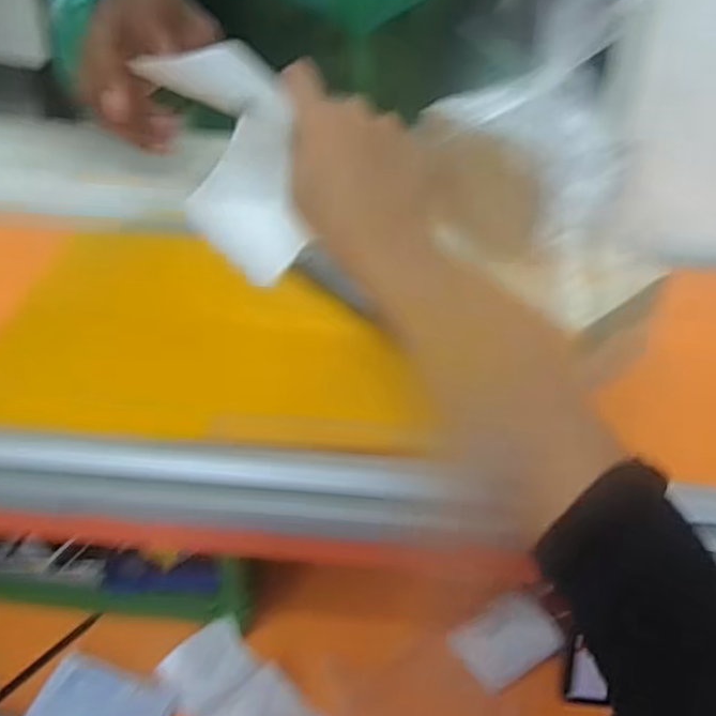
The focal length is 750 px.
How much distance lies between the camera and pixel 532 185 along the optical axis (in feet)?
1.51

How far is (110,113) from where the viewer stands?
1.414 ft

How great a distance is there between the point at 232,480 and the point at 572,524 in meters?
0.37

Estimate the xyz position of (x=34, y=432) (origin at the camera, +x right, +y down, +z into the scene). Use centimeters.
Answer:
(-22.6, 5.3, 52.2)

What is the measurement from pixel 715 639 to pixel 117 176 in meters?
0.62

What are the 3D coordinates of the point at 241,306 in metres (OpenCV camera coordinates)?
(-0.091, -0.039, 0.588)

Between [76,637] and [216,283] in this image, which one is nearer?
[216,283]

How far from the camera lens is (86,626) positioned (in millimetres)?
732

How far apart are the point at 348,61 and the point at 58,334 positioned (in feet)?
2.03

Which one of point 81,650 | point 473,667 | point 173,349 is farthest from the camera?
point 81,650

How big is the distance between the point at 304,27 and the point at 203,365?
549 mm

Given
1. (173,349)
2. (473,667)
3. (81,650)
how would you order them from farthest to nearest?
(81,650) > (473,667) > (173,349)

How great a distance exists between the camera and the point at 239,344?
23.49 inches

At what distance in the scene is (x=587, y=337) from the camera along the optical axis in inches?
18.73

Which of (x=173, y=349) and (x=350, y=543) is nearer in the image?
(x=173, y=349)

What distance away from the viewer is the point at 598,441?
2.116 feet

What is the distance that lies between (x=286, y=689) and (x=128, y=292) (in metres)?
0.38

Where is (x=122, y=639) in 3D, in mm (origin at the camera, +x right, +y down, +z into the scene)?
(-235, 281, 732)

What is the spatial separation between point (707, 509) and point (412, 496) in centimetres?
25.3

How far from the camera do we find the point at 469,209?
0.50m

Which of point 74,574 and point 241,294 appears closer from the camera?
point 241,294

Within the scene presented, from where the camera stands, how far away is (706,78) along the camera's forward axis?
59.3 cm

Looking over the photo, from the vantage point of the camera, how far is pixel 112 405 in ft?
1.83
